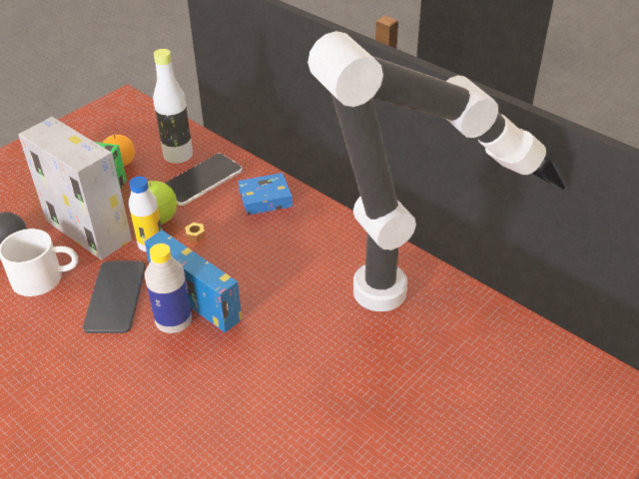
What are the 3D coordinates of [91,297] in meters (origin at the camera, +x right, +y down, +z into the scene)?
(-0.378, 0.097, 1.317)

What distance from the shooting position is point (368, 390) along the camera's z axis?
1183 mm

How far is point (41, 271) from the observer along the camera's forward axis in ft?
4.291

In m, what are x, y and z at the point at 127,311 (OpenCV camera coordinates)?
(-0.312, 0.118, 1.292)

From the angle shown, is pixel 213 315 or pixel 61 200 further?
pixel 61 200

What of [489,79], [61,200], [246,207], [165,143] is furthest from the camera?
[489,79]

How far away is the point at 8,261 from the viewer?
1283 mm

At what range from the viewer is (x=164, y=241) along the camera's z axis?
1.294 meters

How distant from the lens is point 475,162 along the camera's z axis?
1.501 m

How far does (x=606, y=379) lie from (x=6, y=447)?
87.7cm

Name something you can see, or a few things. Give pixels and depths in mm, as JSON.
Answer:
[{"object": "box", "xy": [77, 187], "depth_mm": 1293}, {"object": "bottle", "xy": [171, 112], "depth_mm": 1517}]

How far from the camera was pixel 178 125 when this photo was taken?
1.542m

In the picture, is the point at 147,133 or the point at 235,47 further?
the point at 235,47

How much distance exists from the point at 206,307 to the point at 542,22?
190.8 centimetres

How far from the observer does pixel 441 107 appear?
1135 mm

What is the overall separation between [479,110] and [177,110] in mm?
615

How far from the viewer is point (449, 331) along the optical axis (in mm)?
1266

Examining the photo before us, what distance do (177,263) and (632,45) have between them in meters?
3.221
